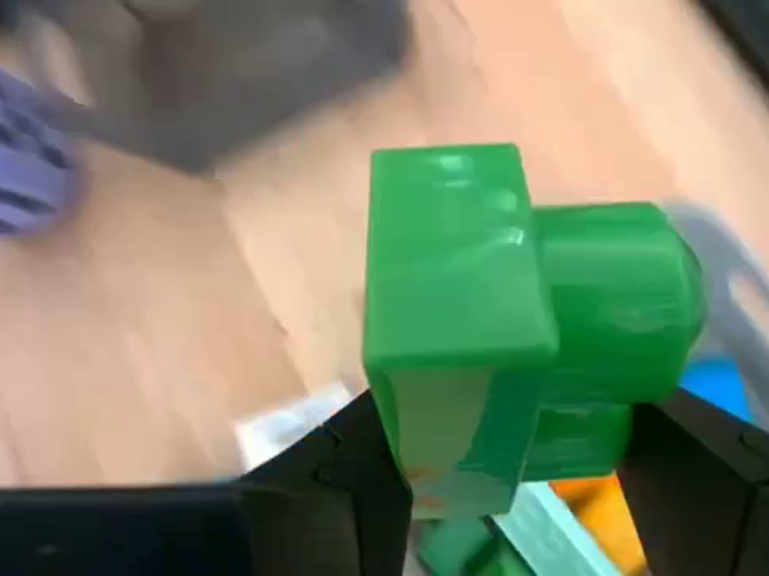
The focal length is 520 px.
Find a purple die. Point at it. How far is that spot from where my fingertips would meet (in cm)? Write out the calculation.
Where the fingertips would meet: at (510, 379), depth ~ 10.9 cm
Purple die: at (12, 176), depth ~ 29.1 cm
Forward = object depth - fingertip depth = 29.1 - 10.9 = 18.2 cm
Right of the fingertips ~ -26.5 cm
Down from the fingertips ~ -8.3 cm
Distance = sqrt(forward**2 + right**2 + down**2) = sqrt(18.2**2 + (-26.5)**2 + (-8.3)**2) = 33.2 cm
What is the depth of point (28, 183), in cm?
30.0
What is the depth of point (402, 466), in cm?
7.2
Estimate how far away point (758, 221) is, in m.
0.27
